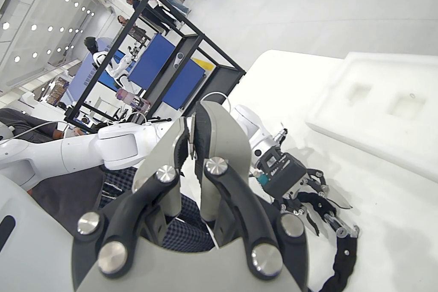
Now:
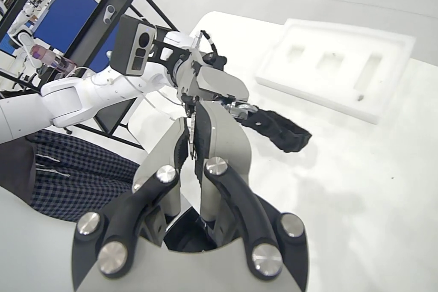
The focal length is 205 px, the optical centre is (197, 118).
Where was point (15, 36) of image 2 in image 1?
[118, 79]
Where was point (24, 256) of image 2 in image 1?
[40, 278]
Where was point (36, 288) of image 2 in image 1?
out of view
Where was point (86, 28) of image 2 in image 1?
[161, 72]
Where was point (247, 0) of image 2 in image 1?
[324, 31]
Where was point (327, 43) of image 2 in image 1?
[403, 80]
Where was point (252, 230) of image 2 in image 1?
on the gripper
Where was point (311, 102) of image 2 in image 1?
[381, 159]
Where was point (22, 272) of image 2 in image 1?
out of view
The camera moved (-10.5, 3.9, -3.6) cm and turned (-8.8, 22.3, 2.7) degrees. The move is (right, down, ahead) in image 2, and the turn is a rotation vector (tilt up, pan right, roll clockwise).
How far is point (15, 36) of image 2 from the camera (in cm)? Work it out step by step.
Match in image 1: (118, 79)
Lens distortion: too large to triangulate
Depth ≈ 178.7 cm
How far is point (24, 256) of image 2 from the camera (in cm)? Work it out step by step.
Match in image 1: (40, 278)
Lens distortion: too large to triangulate
Depth ≈ 25.8 cm
